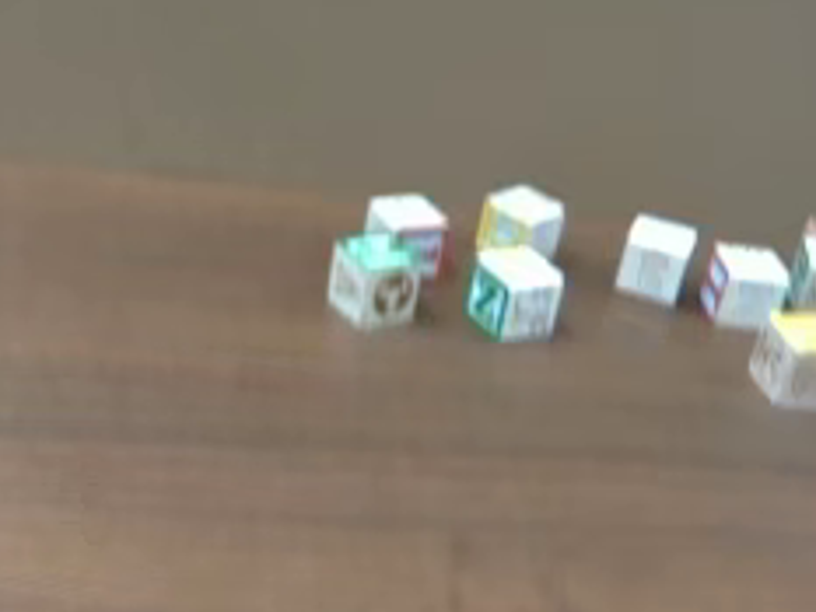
To bring the pale cube seen at <372, 264> toward the baseball cube seen at <513, 281>, should the gripper drag it rightward in the image?
=> yes
If you numbered the pale cube seen at <372, 264> and the baseball cube seen at <513, 281> from left to right, which would get number 1: the baseball cube seen at <513, 281> or the pale cube seen at <372, 264>?
=> the pale cube
